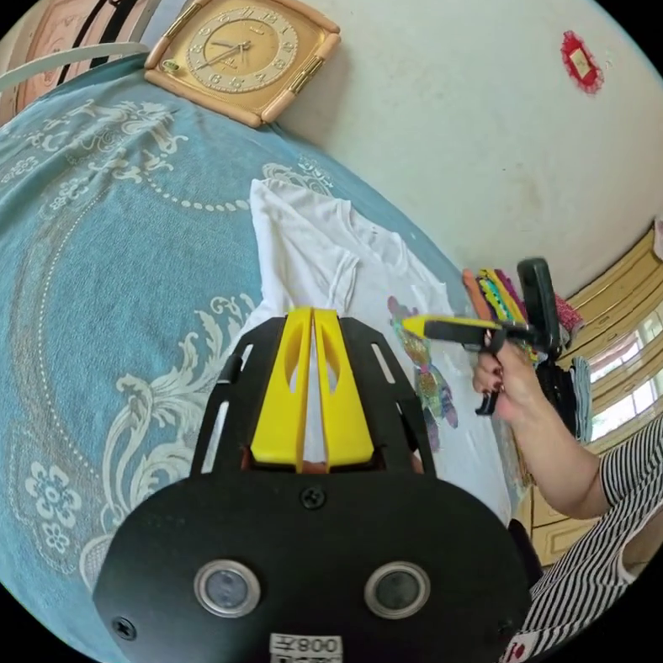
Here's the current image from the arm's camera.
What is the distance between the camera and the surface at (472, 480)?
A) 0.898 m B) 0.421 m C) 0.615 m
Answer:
B)
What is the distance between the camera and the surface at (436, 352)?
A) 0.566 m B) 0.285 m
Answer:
A)
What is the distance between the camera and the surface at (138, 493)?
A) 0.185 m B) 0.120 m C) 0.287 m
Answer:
B)
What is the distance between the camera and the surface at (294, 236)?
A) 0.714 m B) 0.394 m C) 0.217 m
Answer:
B)
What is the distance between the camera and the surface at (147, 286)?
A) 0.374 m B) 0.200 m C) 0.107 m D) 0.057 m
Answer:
B)
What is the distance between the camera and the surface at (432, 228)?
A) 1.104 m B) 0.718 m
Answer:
A)
